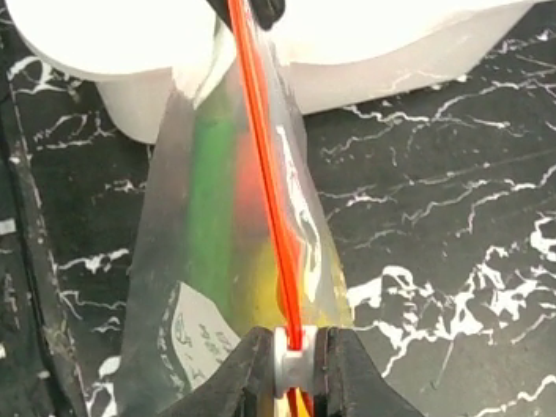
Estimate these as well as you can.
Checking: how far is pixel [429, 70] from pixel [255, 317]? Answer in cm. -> 31.9 centimetres
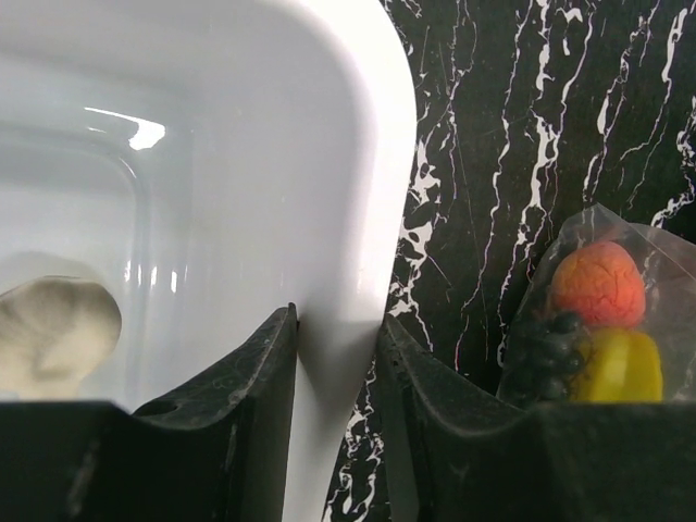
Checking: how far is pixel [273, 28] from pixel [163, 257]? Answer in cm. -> 16.0 centimetres
